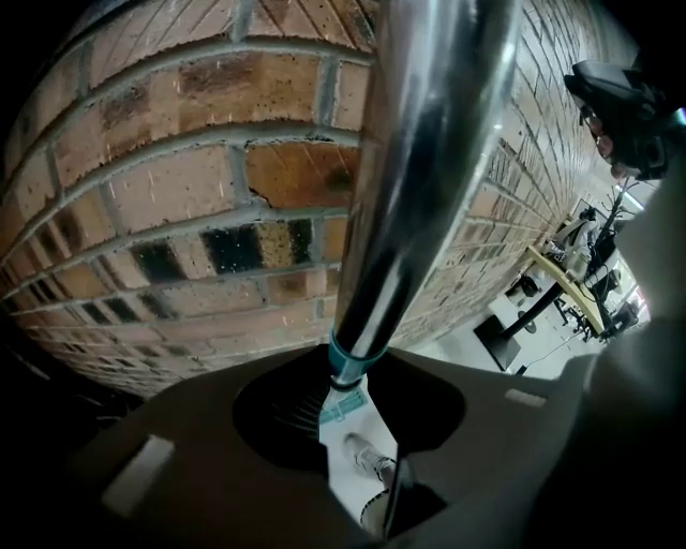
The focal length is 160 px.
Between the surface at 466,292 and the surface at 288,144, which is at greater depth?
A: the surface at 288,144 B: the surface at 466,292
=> B
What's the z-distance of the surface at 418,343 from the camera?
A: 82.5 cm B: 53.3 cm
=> A
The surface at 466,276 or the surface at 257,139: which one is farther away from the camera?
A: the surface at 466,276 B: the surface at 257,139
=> A
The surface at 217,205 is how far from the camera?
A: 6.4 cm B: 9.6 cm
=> B
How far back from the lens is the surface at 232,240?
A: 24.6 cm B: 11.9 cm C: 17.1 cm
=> B
